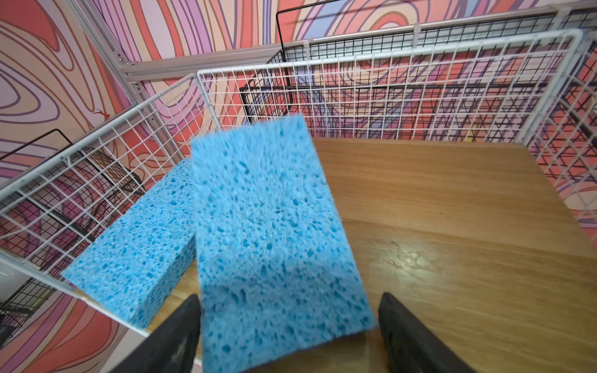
Please state the horizontal and vertical adjustment that aligns the gripper's axis with the blue sponge located at (284,297).
Move 0.0 inches to the right and 0.2 inches up to align with the blue sponge located at (284,297).
